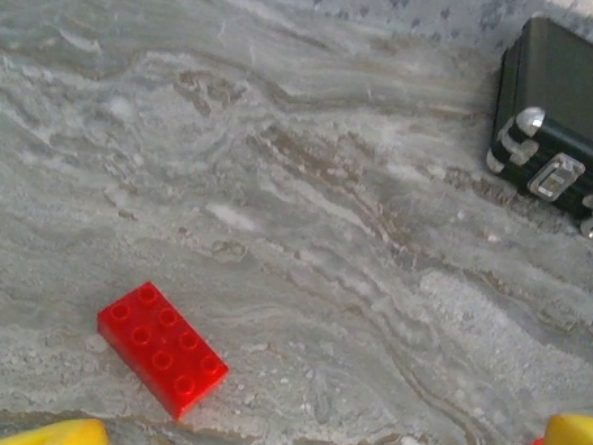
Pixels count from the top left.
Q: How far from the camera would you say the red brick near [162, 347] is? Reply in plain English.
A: The depth of the red brick near [162, 347] is 24.8 cm.
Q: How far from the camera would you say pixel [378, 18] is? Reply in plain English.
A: The depth of pixel [378, 18] is 55.7 cm.
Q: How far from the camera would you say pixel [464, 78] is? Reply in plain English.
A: The depth of pixel [464, 78] is 52.6 cm.
